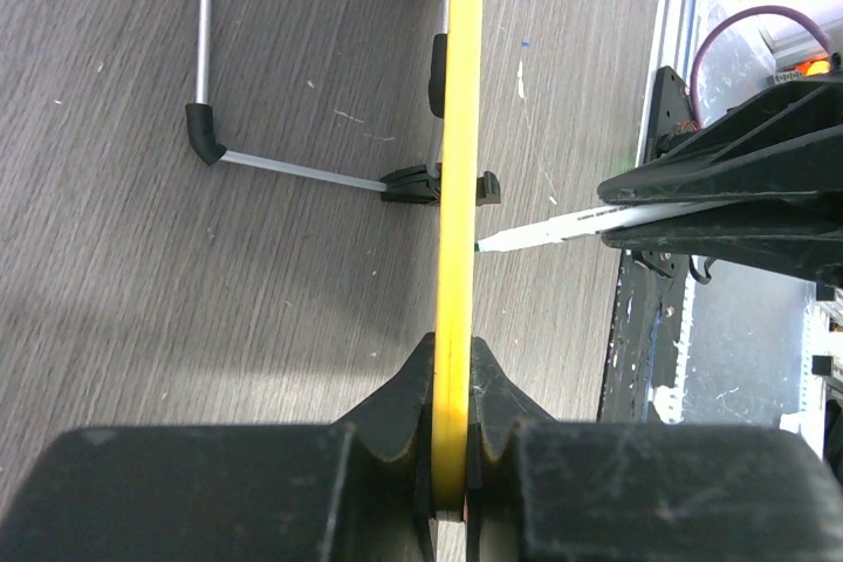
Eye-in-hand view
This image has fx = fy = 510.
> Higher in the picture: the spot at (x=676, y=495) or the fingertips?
the fingertips
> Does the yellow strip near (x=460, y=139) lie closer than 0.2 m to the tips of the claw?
yes
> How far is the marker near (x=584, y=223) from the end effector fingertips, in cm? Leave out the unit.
7.7
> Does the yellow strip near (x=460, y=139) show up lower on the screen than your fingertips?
no
